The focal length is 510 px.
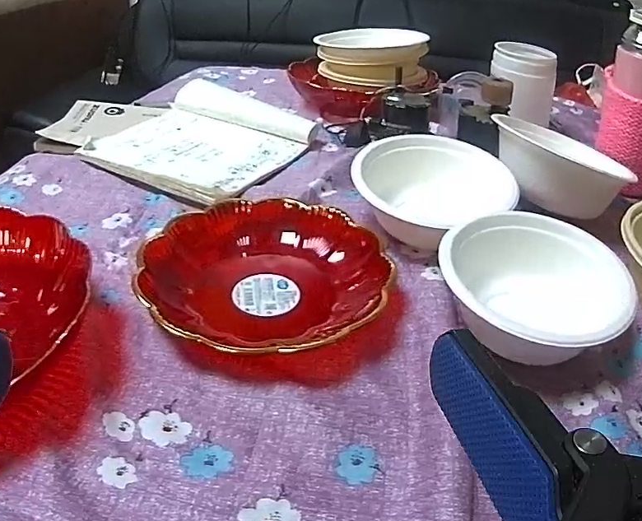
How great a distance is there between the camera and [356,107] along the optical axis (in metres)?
0.57

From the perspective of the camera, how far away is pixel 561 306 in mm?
310

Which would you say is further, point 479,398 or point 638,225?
point 638,225

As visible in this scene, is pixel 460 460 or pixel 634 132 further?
pixel 634 132

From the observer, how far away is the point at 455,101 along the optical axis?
51.8cm

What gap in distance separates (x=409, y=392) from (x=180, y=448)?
0.12 metres

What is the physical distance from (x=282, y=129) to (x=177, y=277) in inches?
10.33

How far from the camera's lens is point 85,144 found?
465mm

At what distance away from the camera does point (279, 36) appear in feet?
4.86

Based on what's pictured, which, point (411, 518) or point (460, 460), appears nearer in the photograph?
point (411, 518)

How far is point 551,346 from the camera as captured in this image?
23.8 centimetres

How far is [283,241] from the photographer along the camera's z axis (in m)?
0.36

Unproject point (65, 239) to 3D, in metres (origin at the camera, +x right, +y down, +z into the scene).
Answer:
(-0.157, -0.010, 0.286)

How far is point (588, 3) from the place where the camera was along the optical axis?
136.0cm

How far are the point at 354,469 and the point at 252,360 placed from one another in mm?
84

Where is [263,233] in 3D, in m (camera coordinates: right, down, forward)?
(-0.041, -0.020, 0.367)

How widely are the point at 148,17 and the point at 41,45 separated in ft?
1.29

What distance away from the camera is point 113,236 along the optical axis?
0.37 meters

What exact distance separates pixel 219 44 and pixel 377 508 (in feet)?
5.20

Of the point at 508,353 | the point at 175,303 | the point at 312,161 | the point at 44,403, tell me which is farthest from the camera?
the point at 312,161

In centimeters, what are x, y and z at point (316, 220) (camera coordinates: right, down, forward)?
(-0.3, -2.9, 36.3)

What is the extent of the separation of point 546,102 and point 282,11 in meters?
1.16

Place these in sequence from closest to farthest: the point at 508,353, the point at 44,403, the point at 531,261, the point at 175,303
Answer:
1. the point at 44,403
2. the point at 508,353
3. the point at 175,303
4. the point at 531,261
